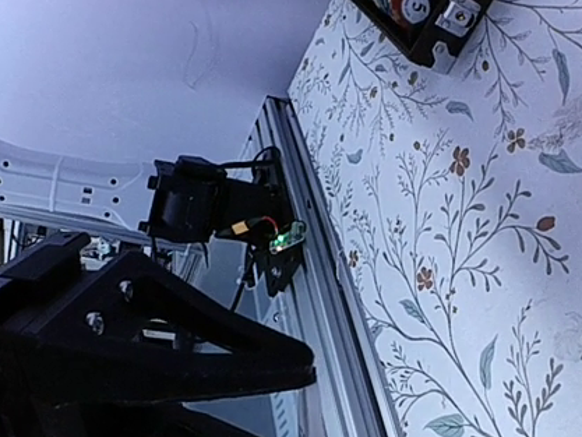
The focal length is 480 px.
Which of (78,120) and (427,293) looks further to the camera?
(78,120)

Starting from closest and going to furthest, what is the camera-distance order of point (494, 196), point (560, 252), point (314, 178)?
1. point (560, 252)
2. point (494, 196)
3. point (314, 178)

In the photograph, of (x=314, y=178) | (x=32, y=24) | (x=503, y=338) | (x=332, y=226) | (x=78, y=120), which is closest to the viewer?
(x=503, y=338)

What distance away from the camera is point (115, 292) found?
0.464 ft

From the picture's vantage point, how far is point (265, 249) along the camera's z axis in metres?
0.520

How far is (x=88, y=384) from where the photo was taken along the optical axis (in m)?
0.114

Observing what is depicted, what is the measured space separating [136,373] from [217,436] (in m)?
0.064

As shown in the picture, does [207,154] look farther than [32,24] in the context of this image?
Yes

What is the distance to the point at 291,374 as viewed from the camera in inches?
4.99

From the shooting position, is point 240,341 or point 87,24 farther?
point 87,24

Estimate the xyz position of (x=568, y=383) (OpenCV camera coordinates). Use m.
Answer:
(0.124, 0.071, 0.178)

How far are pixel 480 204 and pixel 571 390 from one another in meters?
0.118

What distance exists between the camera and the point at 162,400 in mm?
119

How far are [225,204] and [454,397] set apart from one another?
32.7cm

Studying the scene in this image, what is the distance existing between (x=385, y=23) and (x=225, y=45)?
0.339 metres

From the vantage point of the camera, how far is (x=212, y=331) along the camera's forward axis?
14.5cm

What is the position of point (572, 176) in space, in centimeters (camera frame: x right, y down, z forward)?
(13.5, -2.2, 20.1)

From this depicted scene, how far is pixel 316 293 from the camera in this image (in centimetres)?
42.1

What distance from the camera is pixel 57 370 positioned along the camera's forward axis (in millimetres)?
112

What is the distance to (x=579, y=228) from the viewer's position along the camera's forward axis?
0.630ft

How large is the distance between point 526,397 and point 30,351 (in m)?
0.208

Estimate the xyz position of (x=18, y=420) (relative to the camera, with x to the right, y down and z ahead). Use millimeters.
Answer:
(-82, 59, 117)

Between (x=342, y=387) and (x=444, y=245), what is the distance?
0.141 meters
